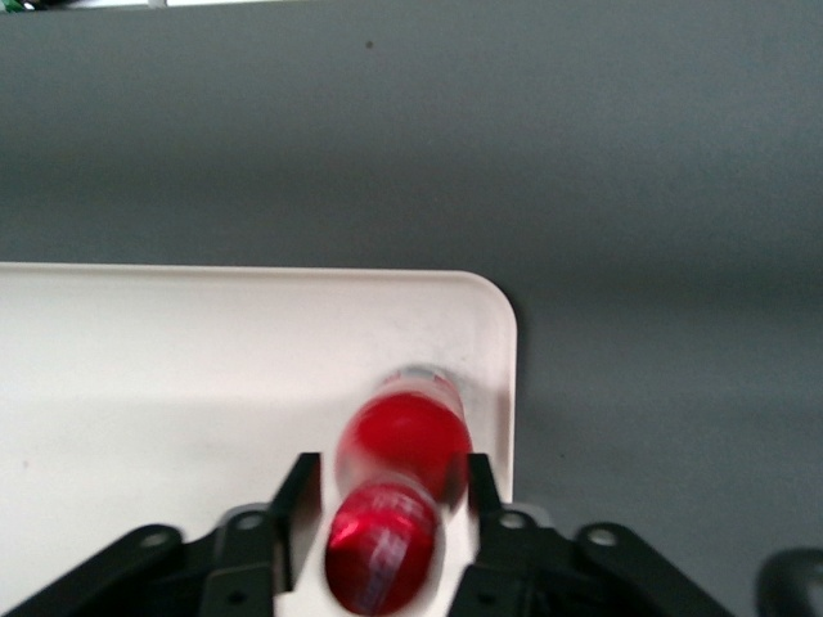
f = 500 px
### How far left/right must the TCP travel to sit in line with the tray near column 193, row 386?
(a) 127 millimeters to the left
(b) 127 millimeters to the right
a

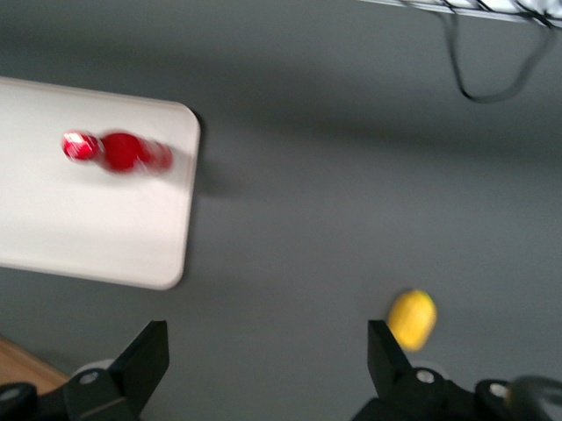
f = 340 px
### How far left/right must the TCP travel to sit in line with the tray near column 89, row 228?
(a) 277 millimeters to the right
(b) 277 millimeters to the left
b

